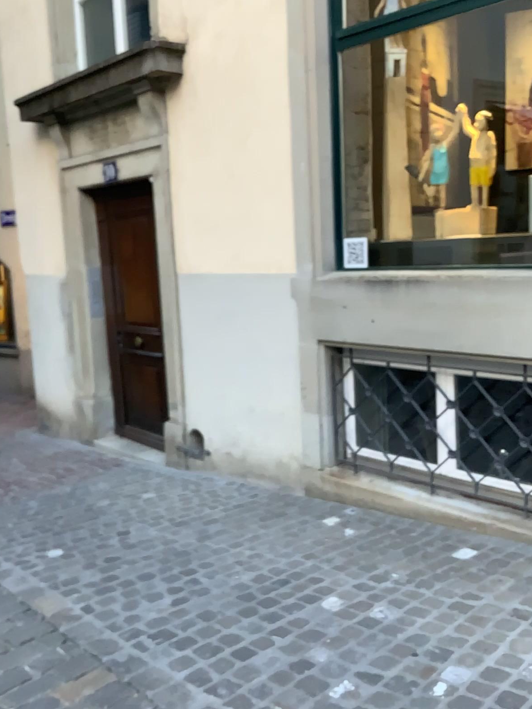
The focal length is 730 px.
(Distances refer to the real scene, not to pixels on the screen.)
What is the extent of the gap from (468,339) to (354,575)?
1278 millimetres

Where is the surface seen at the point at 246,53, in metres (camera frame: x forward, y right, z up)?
(4.57, -0.12, 1.92)

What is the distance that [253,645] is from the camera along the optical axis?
110 inches

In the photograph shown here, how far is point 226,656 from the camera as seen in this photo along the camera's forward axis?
9.04 ft

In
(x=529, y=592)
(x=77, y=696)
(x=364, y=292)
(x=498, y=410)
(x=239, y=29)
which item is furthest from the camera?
(x=239, y=29)

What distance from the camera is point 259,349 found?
4.87 m

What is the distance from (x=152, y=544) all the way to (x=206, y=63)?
3175 mm

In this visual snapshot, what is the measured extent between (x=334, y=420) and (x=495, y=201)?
1615 millimetres

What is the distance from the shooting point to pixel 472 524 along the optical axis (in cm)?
378

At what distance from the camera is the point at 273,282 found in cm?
469

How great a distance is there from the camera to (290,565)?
3.52 m

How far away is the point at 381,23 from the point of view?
13.0 ft

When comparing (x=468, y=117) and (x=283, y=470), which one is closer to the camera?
(x=468, y=117)

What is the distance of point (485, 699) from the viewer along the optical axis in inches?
92.5

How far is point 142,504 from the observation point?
4724 mm

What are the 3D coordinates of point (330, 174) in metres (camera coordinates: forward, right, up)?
(4.32, 0.39, 1.08)

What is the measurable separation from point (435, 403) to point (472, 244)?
0.89m

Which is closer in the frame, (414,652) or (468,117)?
(414,652)

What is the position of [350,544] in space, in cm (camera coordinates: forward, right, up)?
(371, 43, -96)

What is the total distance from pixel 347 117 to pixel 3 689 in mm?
3858

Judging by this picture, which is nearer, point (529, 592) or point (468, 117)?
point (529, 592)

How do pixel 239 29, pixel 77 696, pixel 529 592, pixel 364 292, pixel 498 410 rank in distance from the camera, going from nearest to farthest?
pixel 77 696, pixel 529 592, pixel 498 410, pixel 364 292, pixel 239 29

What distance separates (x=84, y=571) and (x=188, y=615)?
0.81 m
